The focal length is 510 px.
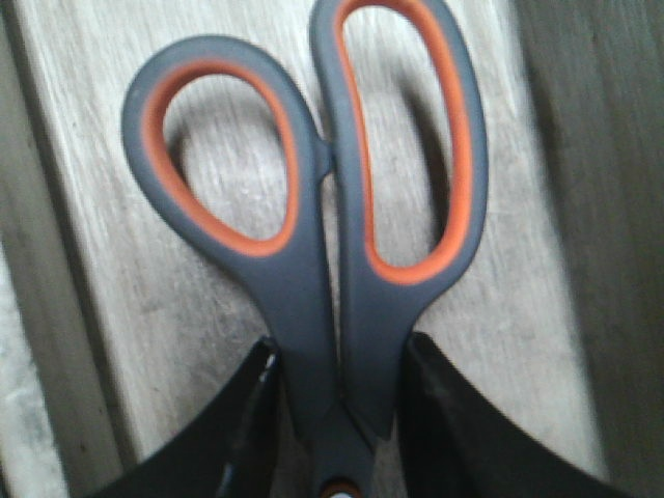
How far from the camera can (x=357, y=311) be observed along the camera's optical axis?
108 millimetres

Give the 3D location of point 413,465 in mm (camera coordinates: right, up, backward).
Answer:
(16, -46, -104)

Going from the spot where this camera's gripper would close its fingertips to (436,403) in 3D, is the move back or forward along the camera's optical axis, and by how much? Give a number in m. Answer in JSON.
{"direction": "back", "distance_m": 0.032}

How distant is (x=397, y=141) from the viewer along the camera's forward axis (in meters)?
0.14

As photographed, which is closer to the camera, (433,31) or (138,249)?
(433,31)

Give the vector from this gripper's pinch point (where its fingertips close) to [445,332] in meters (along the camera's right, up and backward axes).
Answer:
(0.031, 0.005, -0.029)

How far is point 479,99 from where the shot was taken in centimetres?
11.1

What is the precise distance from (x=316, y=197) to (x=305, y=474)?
0.07 metres

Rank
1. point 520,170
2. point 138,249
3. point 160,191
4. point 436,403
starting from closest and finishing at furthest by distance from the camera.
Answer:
point 436,403
point 160,191
point 138,249
point 520,170

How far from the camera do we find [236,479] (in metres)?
0.08

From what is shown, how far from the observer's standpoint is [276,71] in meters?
0.10

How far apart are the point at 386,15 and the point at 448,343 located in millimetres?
95

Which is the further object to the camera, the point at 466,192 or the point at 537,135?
the point at 537,135

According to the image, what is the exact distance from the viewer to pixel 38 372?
0.302 ft

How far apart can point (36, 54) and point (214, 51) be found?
5.4 cm

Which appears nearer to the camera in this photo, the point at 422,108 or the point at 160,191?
the point at 160,191

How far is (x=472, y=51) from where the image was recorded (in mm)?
150

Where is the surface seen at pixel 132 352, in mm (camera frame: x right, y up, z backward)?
(-51, -28, -128)

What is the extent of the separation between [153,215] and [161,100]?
0.115ft

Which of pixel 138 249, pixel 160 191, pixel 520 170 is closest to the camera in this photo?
pixel 160 191

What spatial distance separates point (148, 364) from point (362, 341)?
57 mm

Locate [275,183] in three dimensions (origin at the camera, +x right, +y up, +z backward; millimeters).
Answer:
(-16, 15, -136)

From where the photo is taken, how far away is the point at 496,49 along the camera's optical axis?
15.2cm

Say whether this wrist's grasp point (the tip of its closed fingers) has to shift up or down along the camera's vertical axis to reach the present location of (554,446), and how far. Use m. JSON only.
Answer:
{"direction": "down", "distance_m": 0.031}

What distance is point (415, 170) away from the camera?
0.14 metres

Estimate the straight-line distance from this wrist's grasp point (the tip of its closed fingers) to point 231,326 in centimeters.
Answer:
3.3
